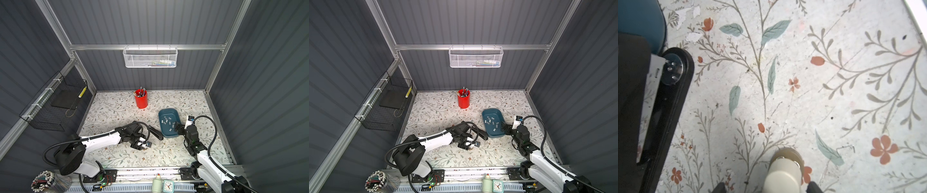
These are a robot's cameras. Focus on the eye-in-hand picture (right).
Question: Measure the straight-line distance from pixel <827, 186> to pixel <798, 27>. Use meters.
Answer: About 0.125m, straight-line.

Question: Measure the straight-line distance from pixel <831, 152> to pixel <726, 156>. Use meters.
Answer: About 0.091m, straight-line.

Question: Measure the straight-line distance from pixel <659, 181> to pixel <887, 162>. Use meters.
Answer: About 0.209m, straight-line.

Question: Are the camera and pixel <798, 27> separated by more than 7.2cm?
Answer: yes

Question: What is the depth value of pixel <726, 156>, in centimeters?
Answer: About 13.5cm.

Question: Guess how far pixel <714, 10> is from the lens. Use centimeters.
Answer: Depth: 14.7cm.

